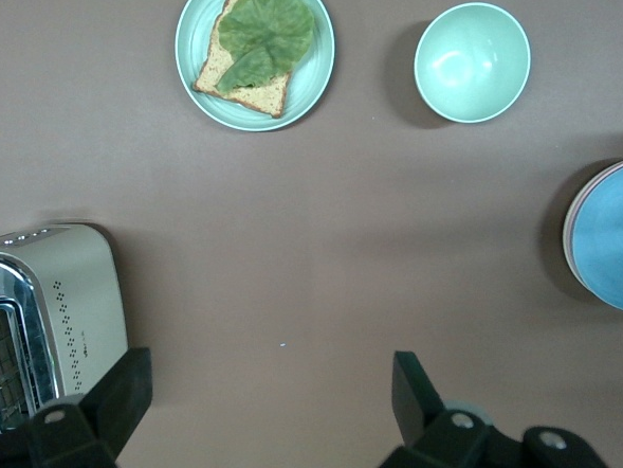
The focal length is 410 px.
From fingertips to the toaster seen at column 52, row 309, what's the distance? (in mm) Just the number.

363

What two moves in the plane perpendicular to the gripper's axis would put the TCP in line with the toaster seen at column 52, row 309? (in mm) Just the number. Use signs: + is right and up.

-249, -57

